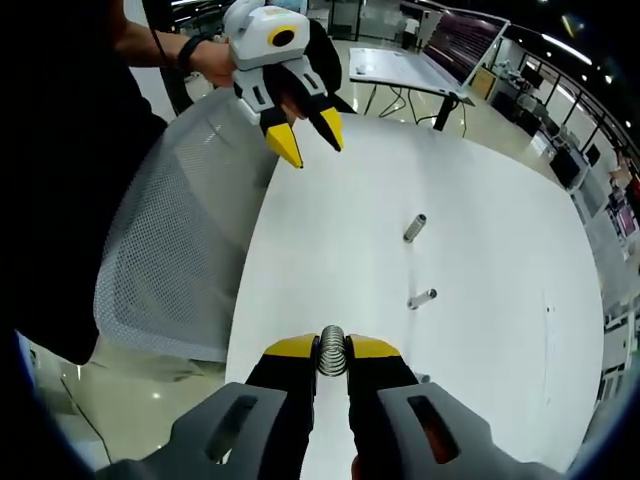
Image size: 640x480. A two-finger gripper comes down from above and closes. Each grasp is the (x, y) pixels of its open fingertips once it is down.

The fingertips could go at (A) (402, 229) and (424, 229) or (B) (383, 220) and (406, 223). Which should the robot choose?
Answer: A

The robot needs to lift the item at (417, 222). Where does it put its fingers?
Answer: [[398, 225], [428, 235]]

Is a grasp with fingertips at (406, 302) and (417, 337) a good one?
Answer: No

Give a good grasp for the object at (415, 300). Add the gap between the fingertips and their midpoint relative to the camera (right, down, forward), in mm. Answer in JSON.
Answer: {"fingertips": [[402, 308], [438, 293]], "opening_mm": 55, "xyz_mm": [113, 68, 234]}

